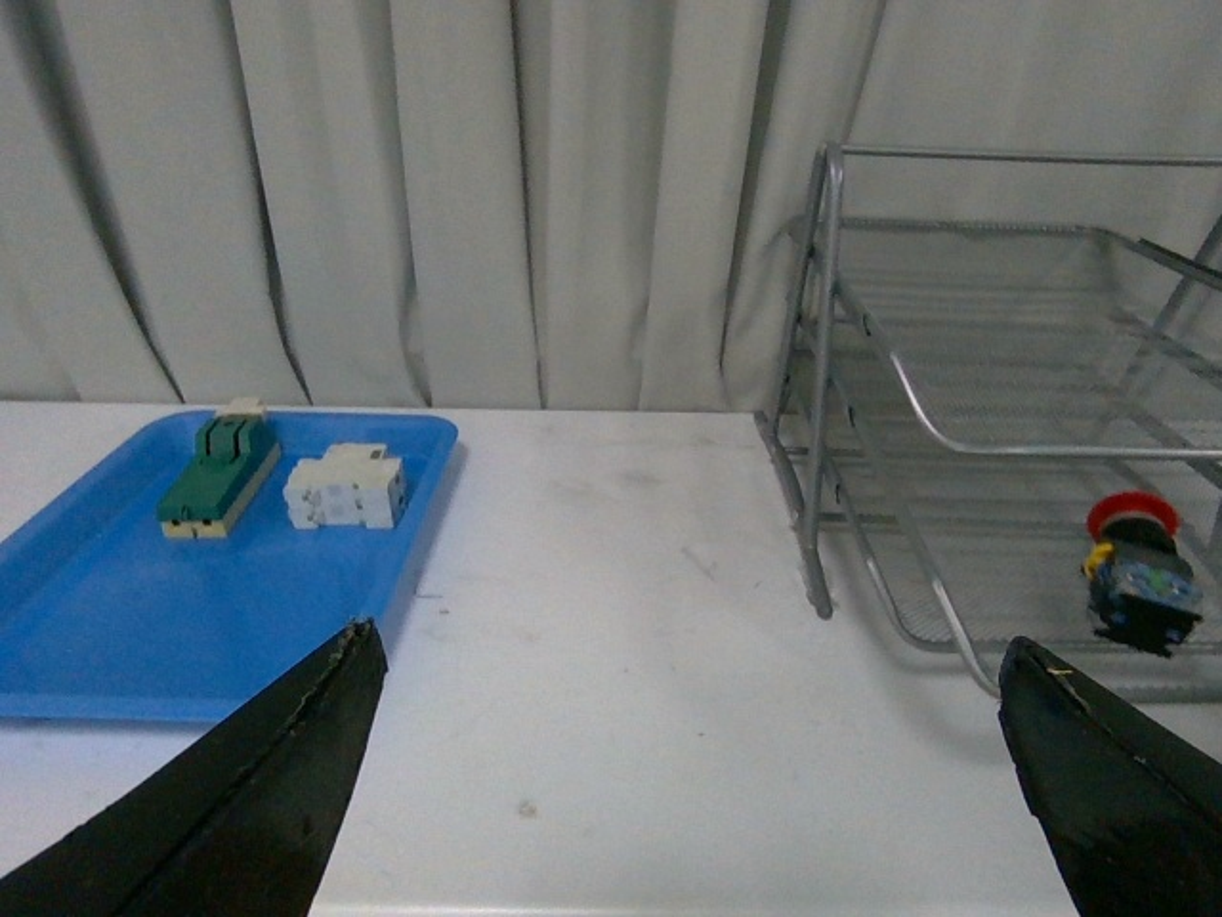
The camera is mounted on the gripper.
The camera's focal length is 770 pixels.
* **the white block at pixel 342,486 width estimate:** 3.4 in
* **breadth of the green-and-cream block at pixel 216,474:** 2.2 in
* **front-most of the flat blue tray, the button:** the button
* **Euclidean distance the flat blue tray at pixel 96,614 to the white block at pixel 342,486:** 6.9 in
